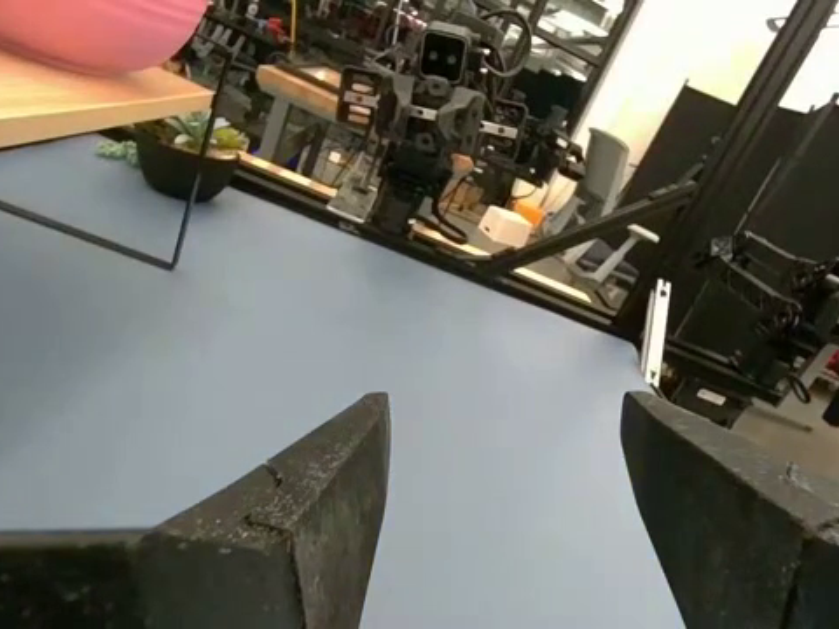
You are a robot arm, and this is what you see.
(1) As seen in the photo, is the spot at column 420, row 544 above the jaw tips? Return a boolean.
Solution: False
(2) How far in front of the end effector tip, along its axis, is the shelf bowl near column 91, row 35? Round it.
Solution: 10 inches
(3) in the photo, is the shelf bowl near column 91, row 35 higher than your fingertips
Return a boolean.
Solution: True
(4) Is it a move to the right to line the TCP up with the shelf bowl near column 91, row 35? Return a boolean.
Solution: False
